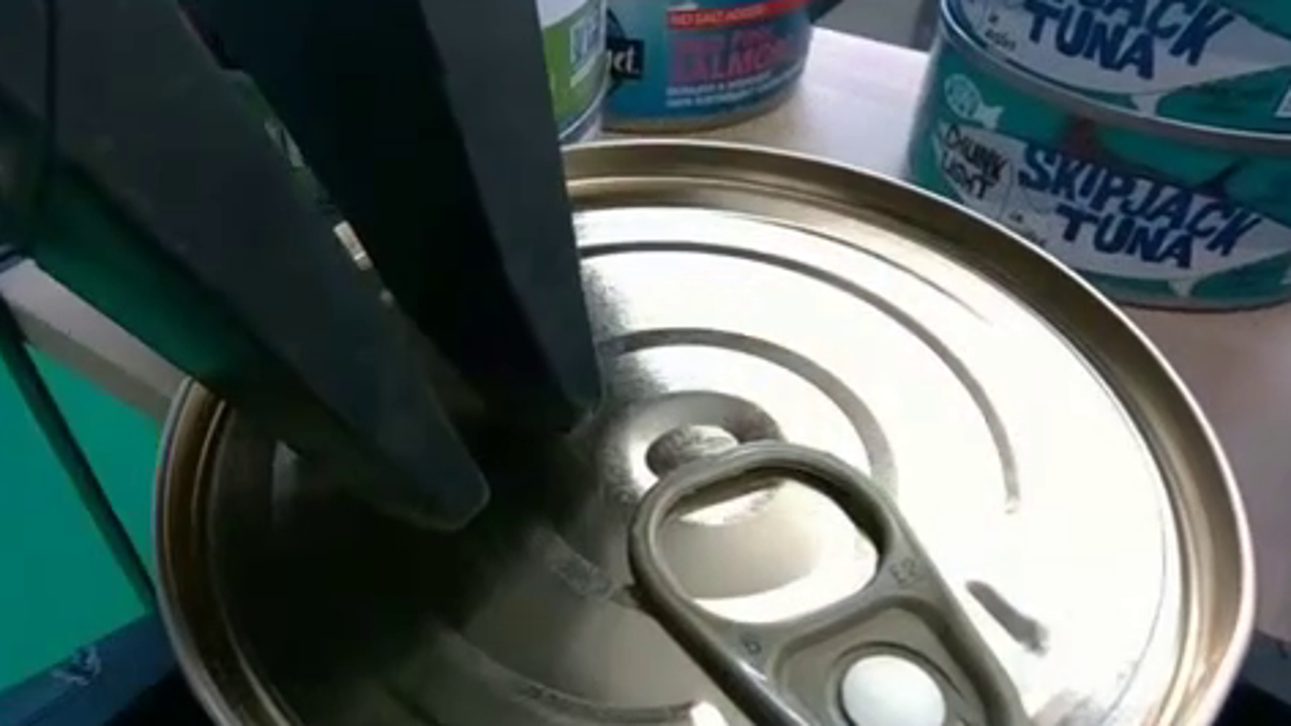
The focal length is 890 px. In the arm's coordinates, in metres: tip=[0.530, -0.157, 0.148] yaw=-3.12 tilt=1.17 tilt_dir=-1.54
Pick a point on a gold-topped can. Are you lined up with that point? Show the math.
Gold-topped can: pixel (945, 410)
Where the gripper would land if lowered straight down: (678, 586)
Error right in the image ≈ 0.024 m
Error up in the image ≈ -0.004 m
Image right, in the arm's axes = (cos(yaw), sin(yaw)) = (cos(-3.12), sin(-3.12)) = (-1.000, -0.022)
Image up, in the arm's axes = (-sin(yaw), cos(yaw)) = (0.022, -1.000)
Move = error right * image right + error up * image up = 0.024 * (-1.000, -0.022) + (-0.004) * (0.022, -1.000) = (-0.024, 0.003) m
New position = tip + move = (0.530, -0.157) + (-0.024, 0.003) = (0.506, -0.154) m
Length of the move = sqrt((-0.024)^2 + 0.003^2) = 0.024 m
Lined up (within 0.02 m)? 0.024 >= 0.02, so no
